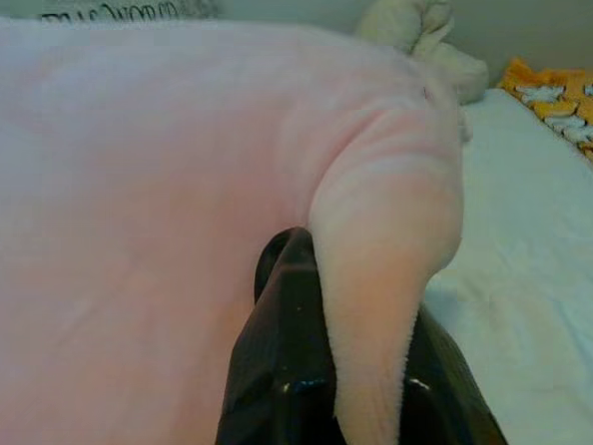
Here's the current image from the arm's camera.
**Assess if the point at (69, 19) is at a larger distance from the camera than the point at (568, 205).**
yes

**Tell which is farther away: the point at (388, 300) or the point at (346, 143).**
the point at (346, 143)

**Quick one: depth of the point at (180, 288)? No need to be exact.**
4 inches

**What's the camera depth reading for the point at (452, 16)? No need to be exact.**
41 inches

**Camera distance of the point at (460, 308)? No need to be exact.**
15 inches

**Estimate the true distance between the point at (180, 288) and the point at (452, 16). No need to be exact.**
46 inches

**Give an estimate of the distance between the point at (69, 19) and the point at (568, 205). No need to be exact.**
34 inches

